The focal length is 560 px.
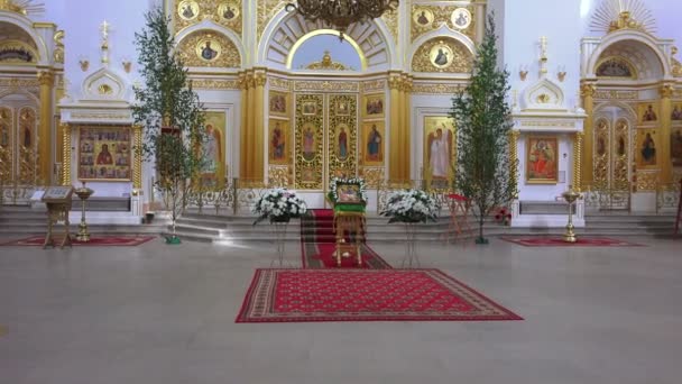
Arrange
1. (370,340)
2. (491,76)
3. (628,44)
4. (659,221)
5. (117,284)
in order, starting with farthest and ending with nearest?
(628,44) → (659,221) → (491,76) → (117,284) → (370,340)

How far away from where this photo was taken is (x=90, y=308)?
618 cm

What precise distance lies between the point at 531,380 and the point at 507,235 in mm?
11570

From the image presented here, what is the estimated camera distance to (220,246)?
40.8 feet

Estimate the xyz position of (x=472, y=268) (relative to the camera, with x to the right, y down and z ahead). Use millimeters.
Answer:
(2218, 1293, 9461)

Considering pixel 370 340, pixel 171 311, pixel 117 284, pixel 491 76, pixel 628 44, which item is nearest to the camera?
pixel 370 340

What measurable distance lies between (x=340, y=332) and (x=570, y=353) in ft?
6.64

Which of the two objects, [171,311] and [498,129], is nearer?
[171,311]

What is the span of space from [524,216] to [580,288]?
27.6ft

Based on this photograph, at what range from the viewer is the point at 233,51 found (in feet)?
59.7

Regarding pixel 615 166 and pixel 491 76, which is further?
pixel 615 166

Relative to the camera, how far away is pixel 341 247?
1019cm

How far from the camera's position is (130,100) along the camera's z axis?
50.4 feet

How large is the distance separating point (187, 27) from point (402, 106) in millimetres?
7225

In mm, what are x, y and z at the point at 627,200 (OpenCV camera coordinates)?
(9479, 278, 18594)

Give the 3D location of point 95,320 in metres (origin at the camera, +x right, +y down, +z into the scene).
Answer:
(-2.46, 1.29, 5.64)

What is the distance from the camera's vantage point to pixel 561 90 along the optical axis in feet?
53.5

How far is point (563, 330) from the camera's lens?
5445 mm

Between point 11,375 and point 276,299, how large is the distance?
10.5 ft

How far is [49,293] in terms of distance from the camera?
6.96m

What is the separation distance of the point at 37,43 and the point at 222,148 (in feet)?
23.1

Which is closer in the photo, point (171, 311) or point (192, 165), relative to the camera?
point (171, 311)

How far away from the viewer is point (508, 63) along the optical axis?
16672mm
